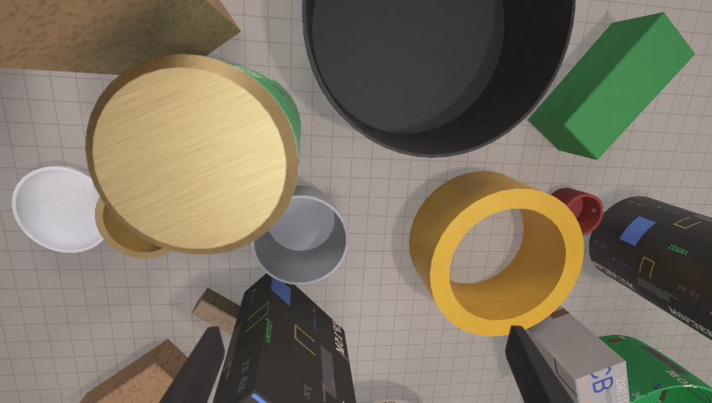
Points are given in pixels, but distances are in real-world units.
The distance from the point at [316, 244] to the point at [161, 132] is 15.2 centimeters.
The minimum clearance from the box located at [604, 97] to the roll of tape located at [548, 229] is 3.4 centimeters.
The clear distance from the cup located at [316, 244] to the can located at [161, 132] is 0.8 centimeters.
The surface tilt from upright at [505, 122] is 0 degrees.
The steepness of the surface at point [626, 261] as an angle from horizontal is 90 degrees.
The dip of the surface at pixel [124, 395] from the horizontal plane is 0 degrees.
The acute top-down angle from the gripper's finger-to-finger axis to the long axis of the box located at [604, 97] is 50 degrees.
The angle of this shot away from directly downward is 18 degrees.
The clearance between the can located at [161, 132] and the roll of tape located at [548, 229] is 9.4 centimeters.
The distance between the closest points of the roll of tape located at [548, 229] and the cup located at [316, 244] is 5.1 centimeters.
